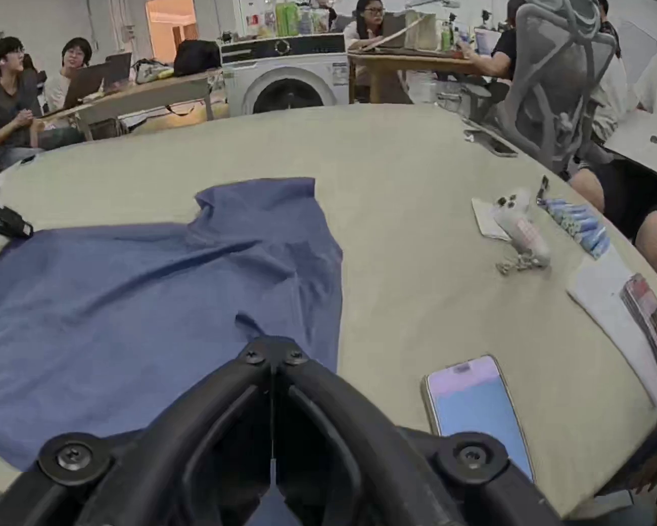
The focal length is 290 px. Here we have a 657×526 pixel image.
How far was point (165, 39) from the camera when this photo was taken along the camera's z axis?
13.196 ft

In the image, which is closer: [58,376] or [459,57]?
[58,376]

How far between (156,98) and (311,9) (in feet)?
2.755

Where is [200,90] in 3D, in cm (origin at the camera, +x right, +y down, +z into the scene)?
(-56.4, -78.3, 105.1)

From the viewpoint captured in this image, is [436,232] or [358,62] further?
[358,62]

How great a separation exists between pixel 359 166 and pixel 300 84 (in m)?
0.876

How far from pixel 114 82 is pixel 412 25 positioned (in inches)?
63.72

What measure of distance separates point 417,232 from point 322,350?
21.6 centimetres

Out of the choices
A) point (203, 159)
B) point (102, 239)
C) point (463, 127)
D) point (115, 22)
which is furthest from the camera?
point (115, 22)

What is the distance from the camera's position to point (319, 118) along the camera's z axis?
842 millimetres

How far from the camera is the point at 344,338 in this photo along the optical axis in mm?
267

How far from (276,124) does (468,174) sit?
58.3 cm

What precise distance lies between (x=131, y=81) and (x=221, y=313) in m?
1.551

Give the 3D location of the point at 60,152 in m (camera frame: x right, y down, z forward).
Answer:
(-1.149, -0.439, 0.798)

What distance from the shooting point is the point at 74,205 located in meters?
0.442

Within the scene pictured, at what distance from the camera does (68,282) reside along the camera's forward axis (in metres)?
0.279

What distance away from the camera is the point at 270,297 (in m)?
0.287

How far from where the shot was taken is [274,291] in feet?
0.964

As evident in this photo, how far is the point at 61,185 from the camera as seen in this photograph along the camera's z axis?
527 millimetres

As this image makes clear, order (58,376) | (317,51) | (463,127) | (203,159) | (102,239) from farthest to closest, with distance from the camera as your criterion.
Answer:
(317,51), (463,127), (203,159), (102,239), (58,376)

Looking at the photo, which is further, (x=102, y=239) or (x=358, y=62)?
(x=358, y=62)

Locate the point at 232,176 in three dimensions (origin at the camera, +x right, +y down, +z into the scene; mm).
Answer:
(-184, -166, 518)

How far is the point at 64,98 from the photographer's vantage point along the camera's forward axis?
106.9cm
